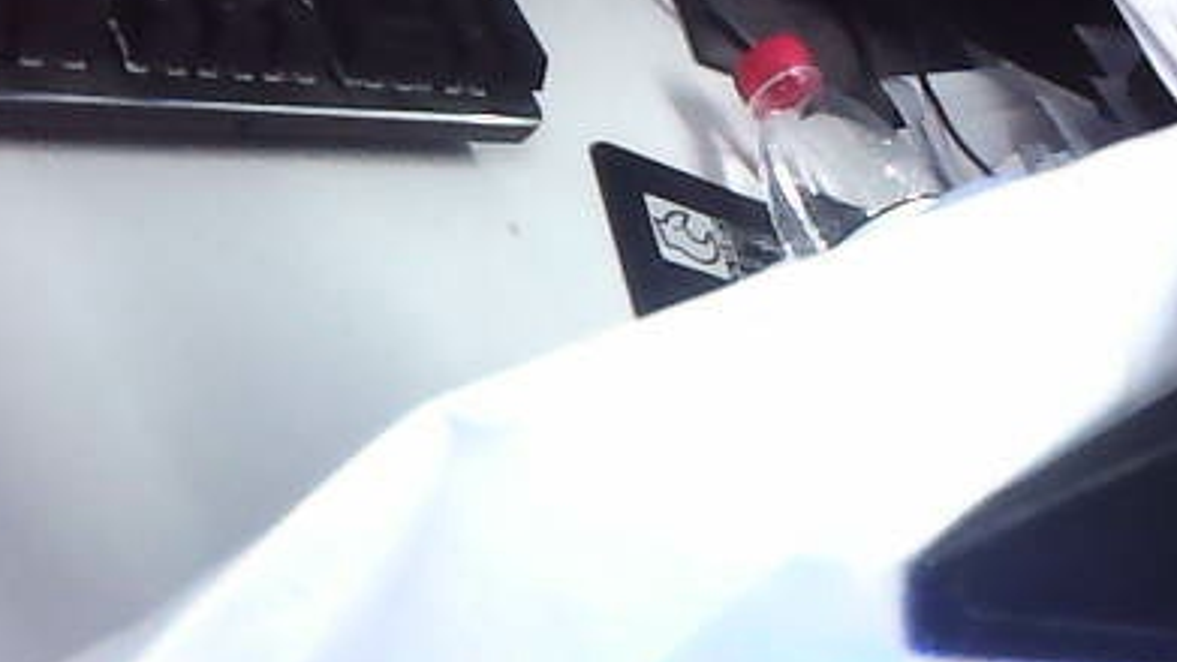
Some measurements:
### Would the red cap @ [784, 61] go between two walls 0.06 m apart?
yes

